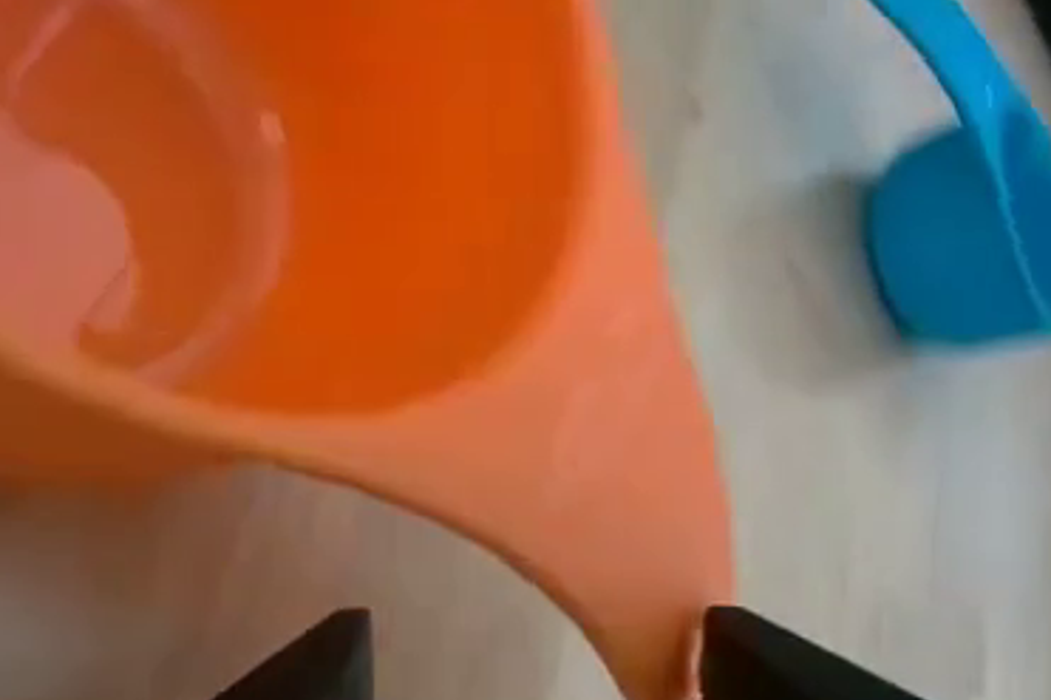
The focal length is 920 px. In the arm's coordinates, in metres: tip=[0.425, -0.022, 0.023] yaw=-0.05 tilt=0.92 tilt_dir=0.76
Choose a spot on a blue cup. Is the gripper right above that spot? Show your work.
Blue cup: at (973, 213)
Going straight down, the gripper lands at: (533, 645)
Error right in the picture: about 0.166 m
Error up in the picture: about 0.122 m
Picture right, in the arm's axes = (cos(yaw), sin(yaw)) = (cos(-0.05), sin(-0.05)) = (0.999, -0.050)
Picture up, in the arm's axes = (-sin(yaw), cos(yaw)) = (0.050, 0.999)
Move = error right * picture right + error up * picture up = 0.166 * (0.999, -0.050) + 0.122 * (0.050, 0.999) = (0.172, 0.114) m
New position = tip + move = (0.425, -0.022) + (0.172, 0.114) = (0.597, 0.092) m
Length of the move = sqrt(0.172^2 + 0.114^2) = 0.206 m
Lined up (within 0.02 m)? 0.206 >= 0.02, so no
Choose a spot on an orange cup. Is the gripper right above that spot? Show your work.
Orange cup: at (131, 228)
Going straight down, the gripper lands at: (533, 645)
Error right in the picture: about -0.044 m
Error up in the picture: about 0.050 m
Picture right, in the arm's axes = (cos(yaw), sin(yaw)) = (cos(-0.05), sin(-0.05)) = (0.999, -0.050)
Picture up, in the arm's axes = (-sin(yaw), cos(yaw)) = (0.050, 0.999)
Move = error right * picture right + error up * picture up = -0.044 * (0.999, -0.050) + 0.050 * (0.050, 0.999) = (-0.041, 0.052) m
New position = tip + move = (0.425, -0.022) + (-0.041, 0.052) = (0.384, 0.030) m
Length of the move = sqrt((-0.041)^2 + 0.052^2) = 0.066 m
Lined up (within 0.02 m)? 0.066 >= 0.02, so no
